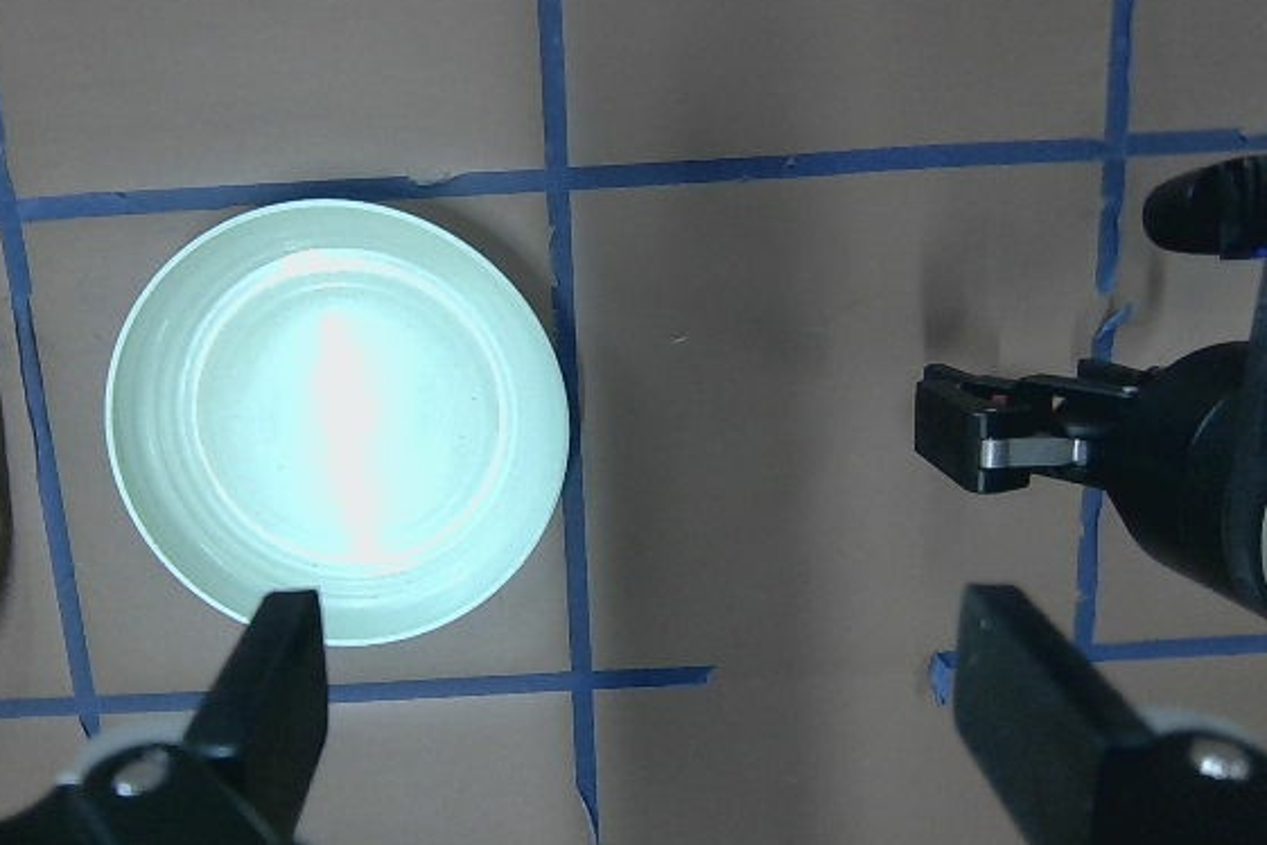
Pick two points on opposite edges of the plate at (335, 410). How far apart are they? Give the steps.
Physical size ≈ 19.8 cm
Edges: (114, 361), (562, 478)
Size in the image = sqrt((562 - 114)^2 + (478 - 361)^2) = 463 px
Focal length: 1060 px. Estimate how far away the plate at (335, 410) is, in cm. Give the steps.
Depth = focal length * physical size / size in the image = 1060 * 19.8 / 463 = 45.3 cm
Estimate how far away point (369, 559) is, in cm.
48.3
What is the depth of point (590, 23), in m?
0.44
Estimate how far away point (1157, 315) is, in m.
0.47
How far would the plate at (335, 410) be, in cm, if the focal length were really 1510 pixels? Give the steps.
Depth = focal length * physical size / size in the image = 1510 * 19.8 / 463 = 64.6 cm
